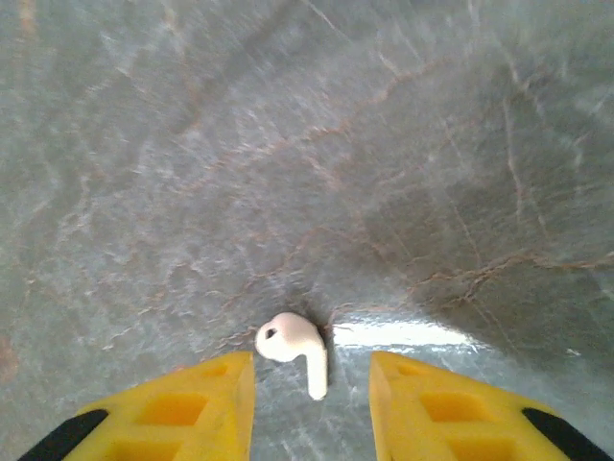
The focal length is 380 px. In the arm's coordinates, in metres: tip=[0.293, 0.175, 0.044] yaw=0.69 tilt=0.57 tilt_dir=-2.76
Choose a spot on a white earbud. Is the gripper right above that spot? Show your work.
White earbud: at (289, 336)
Spot straight below the gripper: (358, 319)
Error right in the image ≈ -0.017 m
Error up in the image ≈ -0.005 m
Image right, in the arm's axes = (cos(yaw), sin(yaw)) = (cos(0.69), sin(0.69)) = (0.771, 0.637)
Image up, in the arm's axes = (-sin(yaw), cos(yaw)) = (-0.637, 0.771)
Move = error right × image right + error up × image up = -0.017 × (0.771, 0.637) + (-0.005) × (-0.637, 0.771) = (-0.010, -0.015) m
Target = tip + move = (0.293, 0.175) + (-0.010, -0.015) = (0.283, 0.160) m
Length of the move = √((-0.010)² + (-0.015)²) = 0.018 m
Lined up (within 0.02 m)? 0.018 < 0.02, so yes
